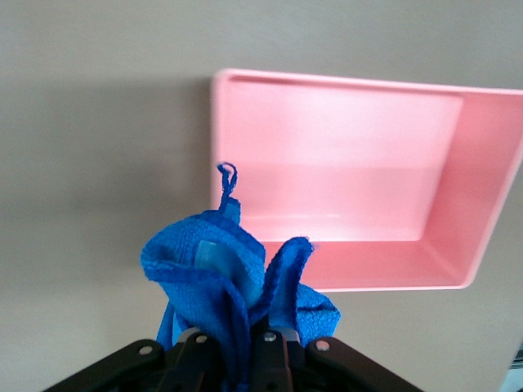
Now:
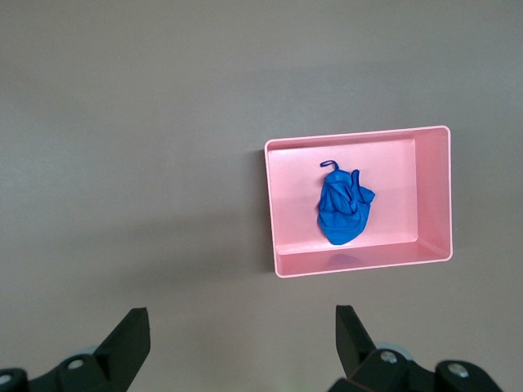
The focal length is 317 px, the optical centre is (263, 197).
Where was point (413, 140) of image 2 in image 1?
[459, 102]
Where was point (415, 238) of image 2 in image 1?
[417, 238]
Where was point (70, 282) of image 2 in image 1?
out of view
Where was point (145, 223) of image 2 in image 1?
[4, 178]
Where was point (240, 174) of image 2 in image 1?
[173, 116]
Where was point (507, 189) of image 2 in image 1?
out of view
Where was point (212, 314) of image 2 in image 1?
[124, 308]
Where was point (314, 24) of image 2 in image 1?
out of view
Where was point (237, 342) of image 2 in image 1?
hidden
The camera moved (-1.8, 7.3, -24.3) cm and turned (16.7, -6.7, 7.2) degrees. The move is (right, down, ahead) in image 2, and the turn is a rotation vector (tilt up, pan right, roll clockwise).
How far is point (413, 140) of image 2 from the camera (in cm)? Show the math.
In image 1: (459, 102)
Lens distortion: small
With the camera's turn undone = (459, 102) rotated by (-16.7, 6.7, -7.2) degrees = (493, 167)
Parallax in x = 493 − 413 = 80 px
Pixels from centre = 493 − 263 = 230 px
Depth = (focal length × move right − pixels from centre × move ahead) ÷ parallax = (317 × (-1.8) − 230 × (-24.3)) ÷ 80 = (-570.6 − (-5589)) ÷ 80 = 5018.4 ÷ 80 = 62.7 cm
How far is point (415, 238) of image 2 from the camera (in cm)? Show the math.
In image 1: (417, 238)
Lens distortion: small
With the camera's turn undone = (417, 238) rotated by (-16.7, 6.7, -7.2) degrees = (492, 319)
Parallax in y = 319 − 238 = 81 px
Pixels from centre = 319 − 197 = 122 px
Depth = (focal length × move down − pixels from centre × move ahead) ÷ parallax = (317 × 7.3 − 122 × (-24.3)) ÷ 81 = (2314.1 − (-2964.6)) ÷ 81 = 5278.7 ÷ 81 = 65.2 cm
